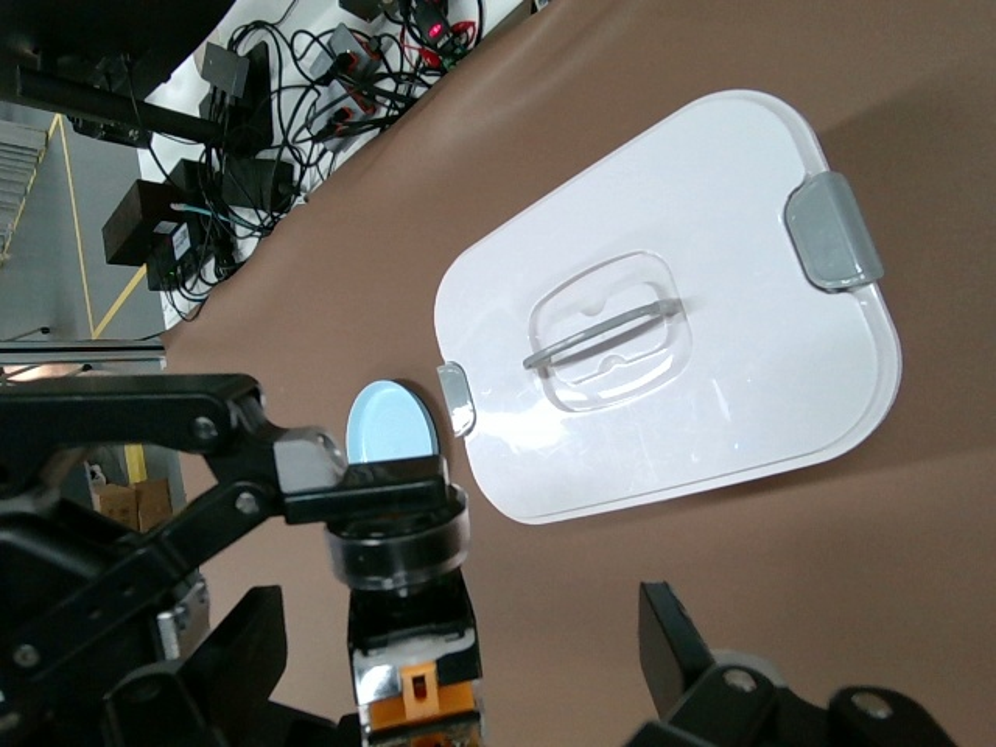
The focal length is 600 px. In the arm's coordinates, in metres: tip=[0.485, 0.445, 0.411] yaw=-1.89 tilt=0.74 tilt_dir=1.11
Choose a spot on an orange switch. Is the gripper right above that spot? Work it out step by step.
Orange switch: at (419, 705)
Spot straight below the gripper: (462, 595)
Gap right in the picture ≈ 0.001 m
Gap up in the picture ≈ -0.023 m
Picture right, in the arm's axes = (cos(yaw), sin(yaw)) = (cos(-1.89), sin(-1.89)) = (-0.314, -0.949)
Picture up, in the arm's axes = (-sin(yaw), cos(yaw)) = (0.949, -0.314)
Move = gap right × picture right + gap up × picture up = 0.001 × (-0.314, -0.949) + (-0.023) × (0.949, -0.314) = (-0.022, 0.006) m
New position = tip + move = (0.485, 0.445) + (-0.022, 0.006) = (0.463, 0.451) m
Length of the move = √((-0.022)² + 0.006²) = 0.023 m
Lined up (within 0.02 m)? 0.023 ≥ 0.02, so no
